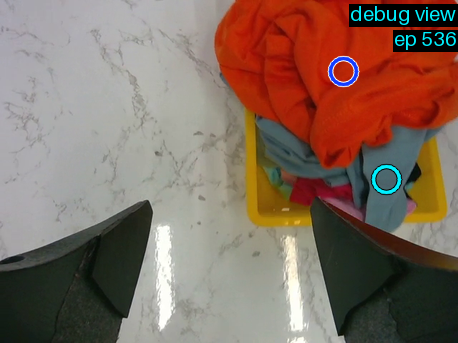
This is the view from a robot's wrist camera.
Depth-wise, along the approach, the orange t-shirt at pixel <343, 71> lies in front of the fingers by eighteen centimetres.
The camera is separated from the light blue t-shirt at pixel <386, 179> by thirty centimetres.
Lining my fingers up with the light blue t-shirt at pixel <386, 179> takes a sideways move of seventeen centimetres to the right.
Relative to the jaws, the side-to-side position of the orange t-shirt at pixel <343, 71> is eleven centimetres to the right.
